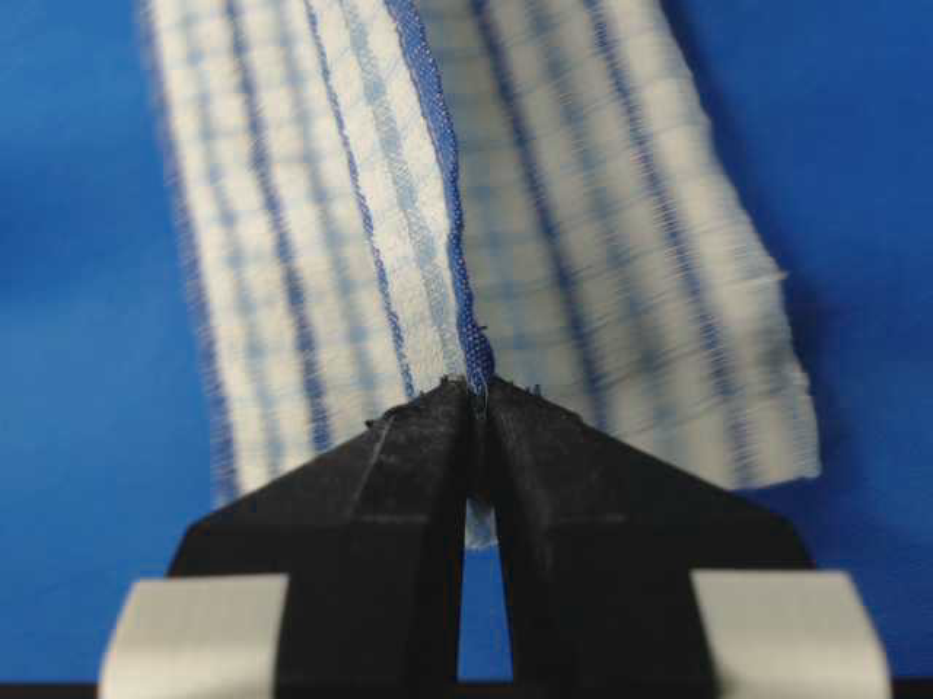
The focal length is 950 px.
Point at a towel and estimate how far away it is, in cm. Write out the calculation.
Location: (347, 236)
Endpoints: (183, 252), (755, 233)
Span in pixels = √((755 − 183)² + (252 − 233)²) = 572 px
Physical span ≈ 14.5 cm
Depth = focal length × physical span ÷ span in pixels = 950 × 14.5 ÷ 572 = 24.1 cm
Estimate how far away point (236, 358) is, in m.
0.24
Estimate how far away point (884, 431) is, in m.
0.20
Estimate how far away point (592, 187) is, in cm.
22.6
